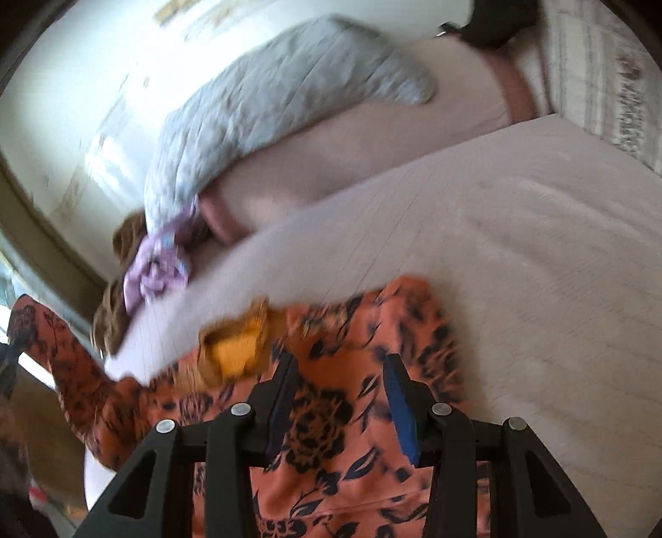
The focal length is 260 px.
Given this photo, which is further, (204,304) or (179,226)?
(179,226)

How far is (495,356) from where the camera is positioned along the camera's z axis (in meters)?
0.16

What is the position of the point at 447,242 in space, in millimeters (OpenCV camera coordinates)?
(122, -29, 255)

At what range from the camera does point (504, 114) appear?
365 mm

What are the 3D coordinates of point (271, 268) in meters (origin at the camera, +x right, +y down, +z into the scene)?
(-0.087, -0.002, 0.377)

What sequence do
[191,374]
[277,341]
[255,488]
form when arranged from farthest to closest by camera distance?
[191,374]
[277,341]
[255,488]

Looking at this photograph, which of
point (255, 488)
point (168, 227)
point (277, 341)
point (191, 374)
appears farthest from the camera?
point (168, 227)

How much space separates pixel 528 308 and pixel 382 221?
208mm

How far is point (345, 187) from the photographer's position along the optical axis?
482 millimetres

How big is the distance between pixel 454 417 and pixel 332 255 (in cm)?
27.4

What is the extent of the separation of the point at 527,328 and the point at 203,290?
0.48 meters

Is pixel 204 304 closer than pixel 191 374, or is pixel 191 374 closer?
pixel 191 374

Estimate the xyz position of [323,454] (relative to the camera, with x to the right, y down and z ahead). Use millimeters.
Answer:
(-6, 129, 150)

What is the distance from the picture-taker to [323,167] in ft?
1.51

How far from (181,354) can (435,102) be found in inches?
23.77

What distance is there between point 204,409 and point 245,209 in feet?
1.30

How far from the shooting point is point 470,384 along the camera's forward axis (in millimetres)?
158

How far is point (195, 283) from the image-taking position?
48.1 centimetres

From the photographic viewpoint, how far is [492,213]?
0.25m

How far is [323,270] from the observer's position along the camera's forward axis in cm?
31.7

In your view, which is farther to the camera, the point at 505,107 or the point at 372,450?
the point at 505,107

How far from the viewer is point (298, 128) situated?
40.9cm

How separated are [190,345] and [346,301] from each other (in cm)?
27.4
